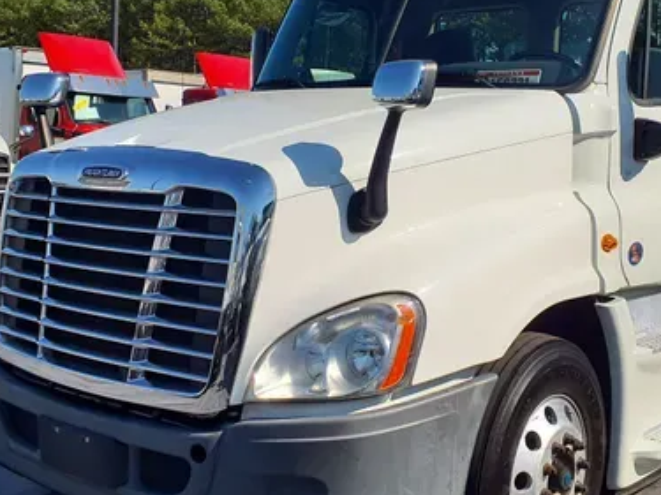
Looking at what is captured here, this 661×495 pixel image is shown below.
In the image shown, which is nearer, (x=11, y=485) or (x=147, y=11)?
(x=11, y=485)

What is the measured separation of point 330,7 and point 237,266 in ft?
7.07

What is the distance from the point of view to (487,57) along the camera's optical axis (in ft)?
13.4

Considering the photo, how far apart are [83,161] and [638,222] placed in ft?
7.31

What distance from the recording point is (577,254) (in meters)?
3.53

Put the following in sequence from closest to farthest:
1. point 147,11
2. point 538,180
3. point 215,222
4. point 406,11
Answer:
point 215,222 < point 538,180 < point 406,11 < point 147,11

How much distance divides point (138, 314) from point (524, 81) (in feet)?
6.02

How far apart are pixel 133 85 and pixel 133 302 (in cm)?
1643

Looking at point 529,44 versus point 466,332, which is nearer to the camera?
point 466,332

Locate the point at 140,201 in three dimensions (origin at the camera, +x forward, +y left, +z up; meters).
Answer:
(3.16, 0.62, 0.15)

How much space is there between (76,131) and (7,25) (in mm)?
48557

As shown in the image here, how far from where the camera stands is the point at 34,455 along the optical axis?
3563 mm

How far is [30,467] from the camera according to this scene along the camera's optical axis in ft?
11.8

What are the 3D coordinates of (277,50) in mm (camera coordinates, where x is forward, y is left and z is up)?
(4829, 269, 1003)

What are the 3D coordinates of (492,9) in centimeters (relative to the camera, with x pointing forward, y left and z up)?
(414, -72, 105)

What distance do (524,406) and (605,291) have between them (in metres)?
0.69

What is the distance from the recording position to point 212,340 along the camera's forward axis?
9.76ft

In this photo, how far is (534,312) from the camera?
329 cm

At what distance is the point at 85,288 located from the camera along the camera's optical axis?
10.9 feet

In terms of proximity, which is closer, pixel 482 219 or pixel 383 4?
pixel 482 219

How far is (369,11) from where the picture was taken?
446cm

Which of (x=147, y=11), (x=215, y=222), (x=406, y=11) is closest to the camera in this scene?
(x=215, y=222)

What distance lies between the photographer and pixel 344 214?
9.99 ft
